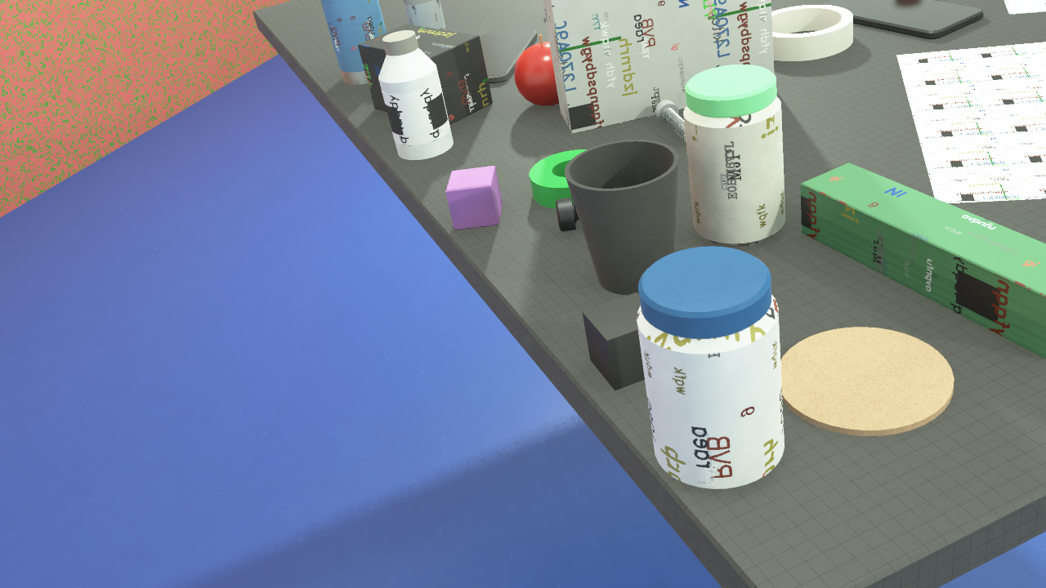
Prompt: Distance of point (x=628, y=86) from the lens?
Response: Approximately 90.5 cm

Prompt: Work out how far the phone @ (x=911, y=15) is from the camera's viewpoint.
Response: Approximately 100.5 cm

Prompt: In this photo, does the cup @ (x=625, y=213) lie less than 44 cm from the point the shot was taken from?
Response: No

